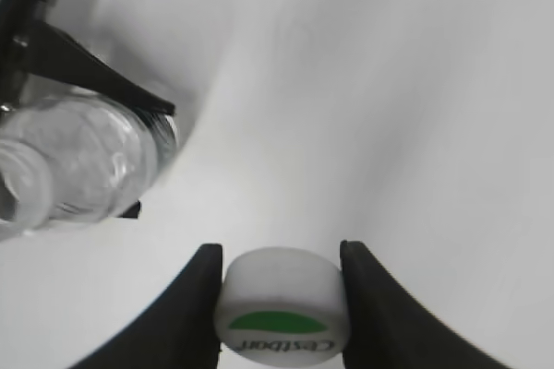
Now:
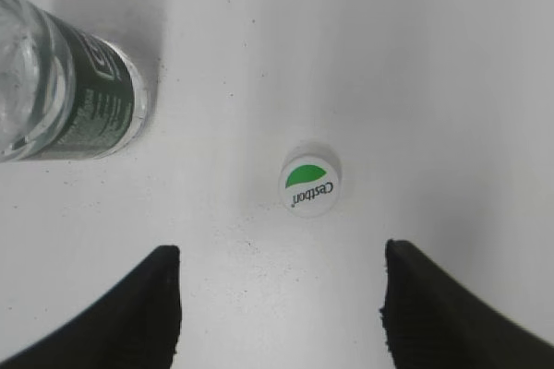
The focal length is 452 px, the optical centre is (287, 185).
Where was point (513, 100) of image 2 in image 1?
[437, 234]
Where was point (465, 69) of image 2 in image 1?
[413, 205]
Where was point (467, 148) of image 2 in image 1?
[397, 257]
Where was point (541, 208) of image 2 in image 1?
[432, 307]
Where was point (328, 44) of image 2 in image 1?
[323, 160]
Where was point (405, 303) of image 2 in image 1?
on the gripper
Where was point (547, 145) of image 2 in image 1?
[449, 269]
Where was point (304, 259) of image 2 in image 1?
hidden
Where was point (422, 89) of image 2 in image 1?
[379, 210]
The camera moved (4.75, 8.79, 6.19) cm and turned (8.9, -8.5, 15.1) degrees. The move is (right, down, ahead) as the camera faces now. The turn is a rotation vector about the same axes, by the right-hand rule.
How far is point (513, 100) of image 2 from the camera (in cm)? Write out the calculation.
Same point in image 1: (437, 234)
Lens distortion: small
With the camera's turn undone = (437, 234) rotated by (-8.9, 8.5, -15.1) degrees = (538, 257)
Shift in y = 257 - 100 = 157 px
Pixels from centre = 257 - 185 = 72 px
Depth = (focal length * move down - pixels from centre * move ahead) / shift = (452 * 8.79 - 72 * 6.19) / 157 = (3973.08 - 445.68) / 157 = 3527.4 / 157 = 22.5 cm
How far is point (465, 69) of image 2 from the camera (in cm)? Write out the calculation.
Same point in image 1: (413, 205)
Lens distortion: small
With the camera's turn undone = (413, 205) rotated by (-8.9, 8.5, -15.1) degrees = (501, 233)
Shift in y = 233 - 69 = 164 px
Pixels from centre = 233 - 185 = 48 px
Depth = (focal length * move down - pixels from centre * move ahead) / shift = (452 * 8.79 - 48 * 6.19) / 164 = (3973.08 - 297.12) / 164 = 3675.96 / 164 = 22.4 cm
